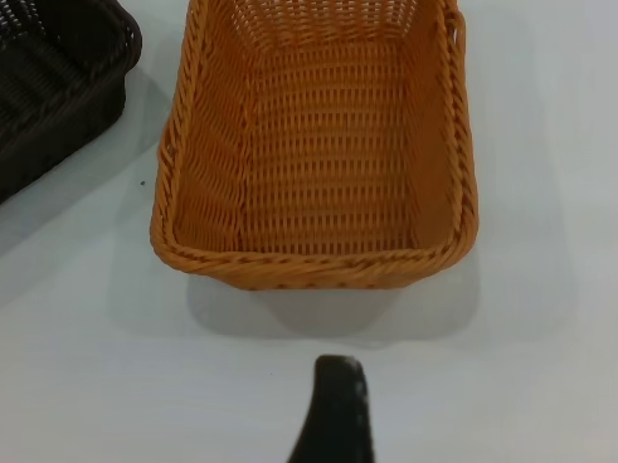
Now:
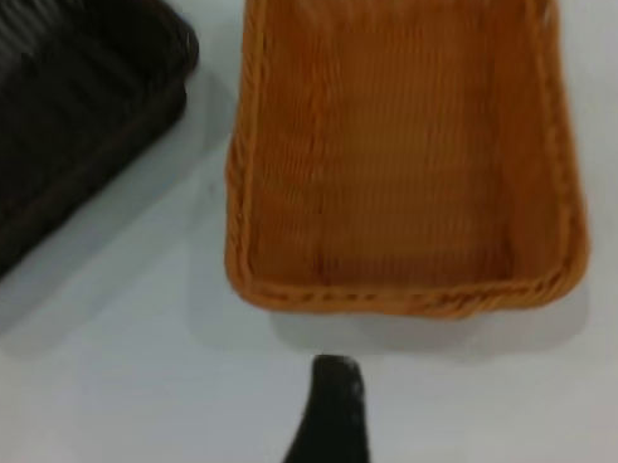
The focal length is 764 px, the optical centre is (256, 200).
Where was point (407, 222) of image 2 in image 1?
[323, 216]
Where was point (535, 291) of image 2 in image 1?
[428, 258]
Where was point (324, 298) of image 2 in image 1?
[240, 261]
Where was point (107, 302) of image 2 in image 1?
[30, 281]
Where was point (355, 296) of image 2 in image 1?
[270, 260]
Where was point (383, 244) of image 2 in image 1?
[300, 236]
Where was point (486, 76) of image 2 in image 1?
[402, 95]
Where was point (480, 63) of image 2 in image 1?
[397, 84]
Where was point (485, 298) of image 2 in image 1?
[386, 264]
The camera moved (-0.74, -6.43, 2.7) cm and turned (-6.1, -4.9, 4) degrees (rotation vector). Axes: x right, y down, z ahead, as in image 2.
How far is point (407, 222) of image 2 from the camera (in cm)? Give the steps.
Same point in image 1: (323, 216)
Lens distortion: small
Corrected for the turn = (323, 216) rotated by (6.1, 4.9, -4) degrees = (388, 127)
Shift in y = 127 - 222 = -95 px
Pixels from centre = 127 - 200 = -73 px
Depth = (focal length × move down - pixels from centre × move ahead) / shift = (764 × (-6.43) - (-73) × 2.7) / (-95) = (-4912.52 - (-197.1)) / (-95) = -4715.42 / (-95) = 49.6 cm
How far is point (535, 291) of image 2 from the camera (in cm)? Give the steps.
Same point in image 1: (428, 258)
Lens distortion: small
Corrected for the turn = (428, 258) rotated by (6.1, 4.9, -4) degrees = (499, 162)
Shift in y = 162 - 291 = -129 px
Pixels from centre = 162 - 200 = -38 px
Depth = (focal length × move down - pixels from centre × move ahead) / shift = (764 × (-6.43) - (-38) × 2.7) / (-129) = (-4912.52 - (-102.6)) / (-129) = -4809.92 / (-129) = 37.3 cm
